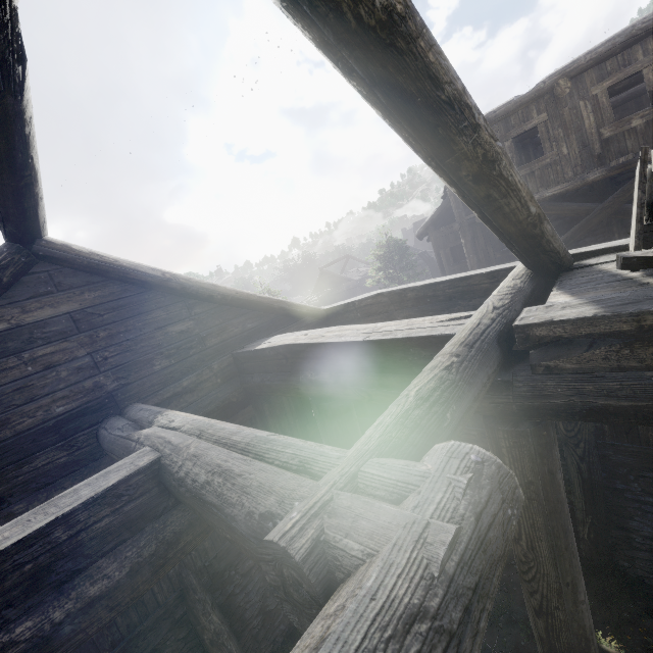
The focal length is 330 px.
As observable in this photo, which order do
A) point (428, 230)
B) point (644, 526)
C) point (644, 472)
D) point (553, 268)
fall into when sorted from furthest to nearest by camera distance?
point (428, 230)
point (644, 526)
point (644, 472)
point (553, 268)

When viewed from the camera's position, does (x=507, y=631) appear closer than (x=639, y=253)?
No

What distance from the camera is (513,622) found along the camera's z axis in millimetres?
5383

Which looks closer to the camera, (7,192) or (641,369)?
(641,369)

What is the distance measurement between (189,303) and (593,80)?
1199cm

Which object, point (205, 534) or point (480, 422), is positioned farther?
point (480, 422)

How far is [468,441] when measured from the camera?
6227 mm

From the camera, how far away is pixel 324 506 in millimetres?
1274

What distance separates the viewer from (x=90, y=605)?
2.04 meters

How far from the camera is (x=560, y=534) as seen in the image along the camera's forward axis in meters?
2.95

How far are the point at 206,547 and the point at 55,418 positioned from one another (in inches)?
121

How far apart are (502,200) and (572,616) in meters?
4.03

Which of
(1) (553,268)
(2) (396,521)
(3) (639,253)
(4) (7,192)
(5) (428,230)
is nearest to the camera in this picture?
(2) (396,521)

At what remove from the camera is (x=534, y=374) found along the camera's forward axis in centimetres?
250

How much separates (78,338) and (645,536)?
28.8ft

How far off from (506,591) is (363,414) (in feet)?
13.4

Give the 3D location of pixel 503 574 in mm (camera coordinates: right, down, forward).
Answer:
(3336, 4682, 6152)

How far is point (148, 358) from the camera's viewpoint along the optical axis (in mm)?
4910

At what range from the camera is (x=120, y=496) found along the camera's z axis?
2230 mm

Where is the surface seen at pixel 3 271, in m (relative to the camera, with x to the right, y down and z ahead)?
(-3.87, -0.65, 3.91)

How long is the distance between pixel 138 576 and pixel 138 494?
0.53 m

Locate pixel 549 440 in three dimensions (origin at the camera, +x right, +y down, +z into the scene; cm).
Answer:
(183, 93, 268)

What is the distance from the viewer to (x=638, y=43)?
27.0 ft
